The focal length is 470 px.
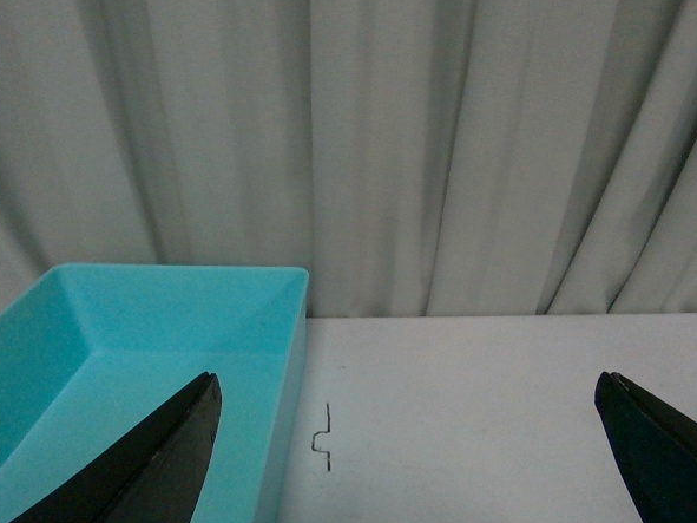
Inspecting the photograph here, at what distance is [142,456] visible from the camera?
0.237ft

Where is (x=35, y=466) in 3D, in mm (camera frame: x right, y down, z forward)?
(-246, 162, 368)

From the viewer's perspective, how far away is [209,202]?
0.447m

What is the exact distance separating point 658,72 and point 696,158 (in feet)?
0.334

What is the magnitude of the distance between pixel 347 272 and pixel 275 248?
0.257 ft

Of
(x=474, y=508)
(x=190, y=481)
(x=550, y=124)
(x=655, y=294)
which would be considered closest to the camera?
(x=190, y=481)

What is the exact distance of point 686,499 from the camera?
0.074 meters

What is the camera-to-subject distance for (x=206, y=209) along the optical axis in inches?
17.74

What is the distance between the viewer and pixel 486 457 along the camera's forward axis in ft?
1.242

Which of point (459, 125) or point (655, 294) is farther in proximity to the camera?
point (655, 294)

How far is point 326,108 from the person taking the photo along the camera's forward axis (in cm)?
39.5

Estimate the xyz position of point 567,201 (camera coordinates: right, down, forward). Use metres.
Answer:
(0.215, -0.059, 0.455)

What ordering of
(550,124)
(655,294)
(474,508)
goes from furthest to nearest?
(655,294)
(550,124)
(474,508)

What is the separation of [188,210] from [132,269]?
0.242ft

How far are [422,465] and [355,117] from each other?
0.958ft

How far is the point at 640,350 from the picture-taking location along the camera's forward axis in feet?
1.616

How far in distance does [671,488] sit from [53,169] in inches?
19.20

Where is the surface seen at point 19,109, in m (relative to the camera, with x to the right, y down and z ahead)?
(-0.275, -0.127, 0.400)

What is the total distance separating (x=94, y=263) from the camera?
430 millimetres

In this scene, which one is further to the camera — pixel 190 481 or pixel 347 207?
pixel 347 207

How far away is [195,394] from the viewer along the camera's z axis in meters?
0.088

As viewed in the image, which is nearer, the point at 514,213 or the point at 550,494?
the point at 550,494

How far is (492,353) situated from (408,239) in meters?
0.149
